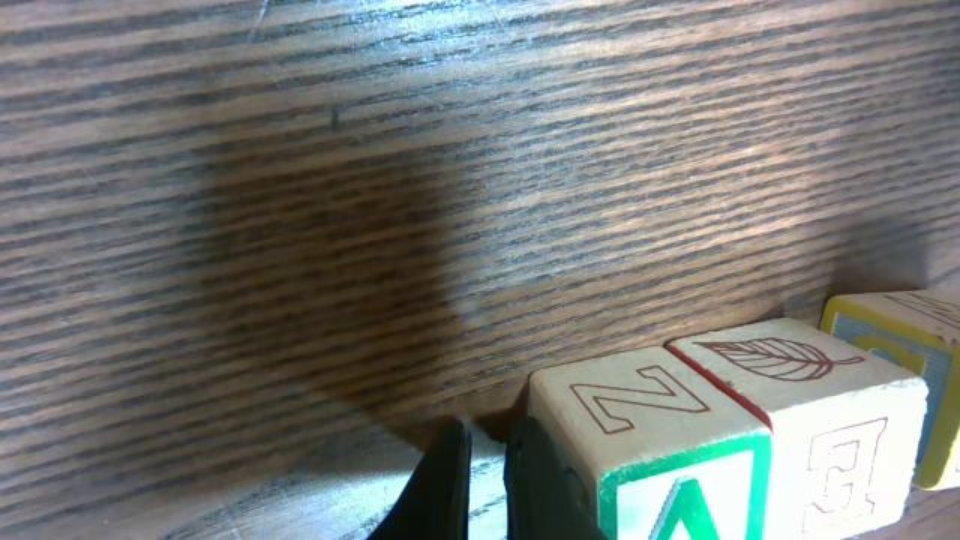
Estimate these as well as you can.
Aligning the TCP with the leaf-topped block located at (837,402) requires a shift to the right.
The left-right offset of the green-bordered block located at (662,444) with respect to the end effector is 2.8 cm to the right.
